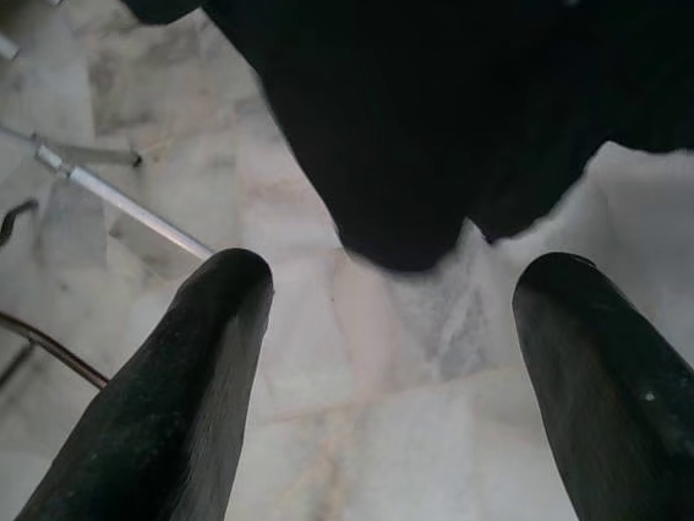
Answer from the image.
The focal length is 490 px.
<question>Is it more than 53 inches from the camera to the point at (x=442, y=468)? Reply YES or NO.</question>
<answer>NO</answer>
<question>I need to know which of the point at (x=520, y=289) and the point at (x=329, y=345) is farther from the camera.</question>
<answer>the point at (x=329, y=345)</answer>
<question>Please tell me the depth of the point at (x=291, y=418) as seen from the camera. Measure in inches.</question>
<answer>30.5 inches</answer>
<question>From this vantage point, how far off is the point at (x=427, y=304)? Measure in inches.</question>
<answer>29.3 inches</answer>
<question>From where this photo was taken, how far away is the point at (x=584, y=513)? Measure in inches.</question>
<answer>2.9 inches</answer>
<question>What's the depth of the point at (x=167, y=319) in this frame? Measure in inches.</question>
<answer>2.9 inches</answer>
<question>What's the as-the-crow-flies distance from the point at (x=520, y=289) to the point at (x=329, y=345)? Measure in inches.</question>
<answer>27.4 inches</answer>
